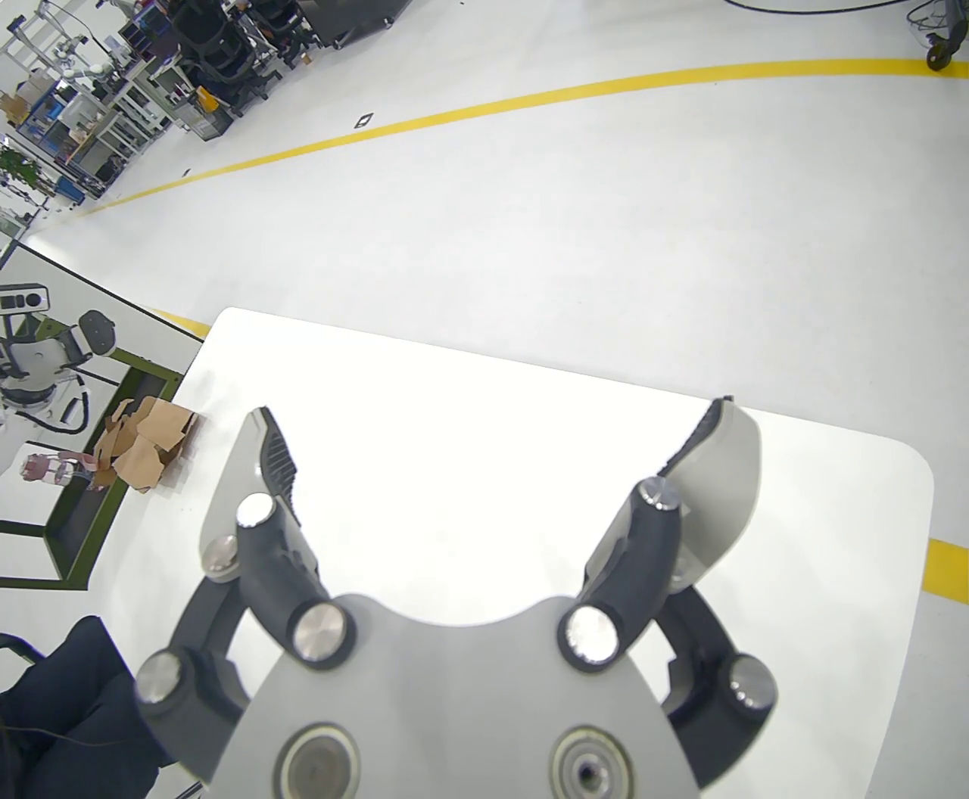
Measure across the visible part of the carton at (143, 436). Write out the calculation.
Real size ≈ 15.3 cm
Edges: (126, 482), (158, 398)
Apparent size = √((158 − 126)² + (482 − 398)²) = 90 px
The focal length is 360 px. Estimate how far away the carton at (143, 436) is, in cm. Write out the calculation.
Distance = focal length × real size / apparent size = 360 × 15.3 / 90 = 61.2 cm
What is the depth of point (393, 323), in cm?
140.7
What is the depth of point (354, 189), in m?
1.932
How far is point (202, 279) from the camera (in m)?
2.259
